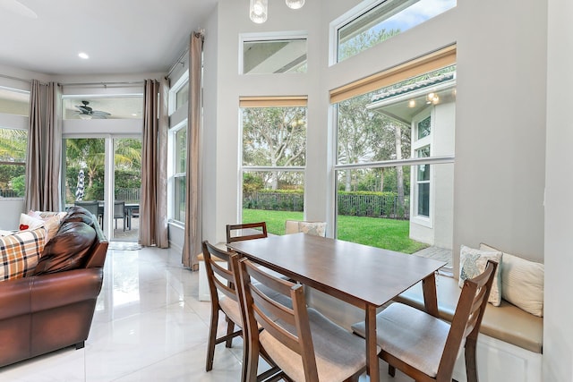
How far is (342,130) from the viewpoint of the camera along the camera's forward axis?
307 cm

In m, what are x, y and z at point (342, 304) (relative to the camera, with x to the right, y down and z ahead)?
(0.44, 0.90, 2.05)

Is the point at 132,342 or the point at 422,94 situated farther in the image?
the point at 422,94

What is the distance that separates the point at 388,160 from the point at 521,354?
1733 mm

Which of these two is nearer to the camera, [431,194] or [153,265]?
[431,194]

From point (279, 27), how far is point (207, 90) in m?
1.23

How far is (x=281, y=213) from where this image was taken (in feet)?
11.0

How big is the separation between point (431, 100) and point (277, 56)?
1.92 meters

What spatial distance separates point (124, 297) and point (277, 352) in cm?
234

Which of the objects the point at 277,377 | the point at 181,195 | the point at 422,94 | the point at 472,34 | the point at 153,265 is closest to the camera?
the point at 277,377

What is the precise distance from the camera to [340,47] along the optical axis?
3.03 metres

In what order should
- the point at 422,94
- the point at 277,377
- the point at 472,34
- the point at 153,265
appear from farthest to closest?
the point at 153,265 → the point at 422,94 → the point at 472,34 → the point at 277,377

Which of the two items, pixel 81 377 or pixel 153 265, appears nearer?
pixel 81 377

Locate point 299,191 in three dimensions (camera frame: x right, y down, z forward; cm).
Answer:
(17, 1, 330)

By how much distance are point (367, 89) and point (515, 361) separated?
2387 millimetres

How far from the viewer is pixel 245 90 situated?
3.25m

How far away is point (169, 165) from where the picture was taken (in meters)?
4.95

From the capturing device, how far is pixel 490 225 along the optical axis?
73.8 inches

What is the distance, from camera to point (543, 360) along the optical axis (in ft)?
4.02

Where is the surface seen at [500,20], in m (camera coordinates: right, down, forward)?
(1.51, -1.20, 1.82)

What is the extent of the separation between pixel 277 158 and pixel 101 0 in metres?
2.85

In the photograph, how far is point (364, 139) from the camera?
111 inches

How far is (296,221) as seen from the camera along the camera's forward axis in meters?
3.02
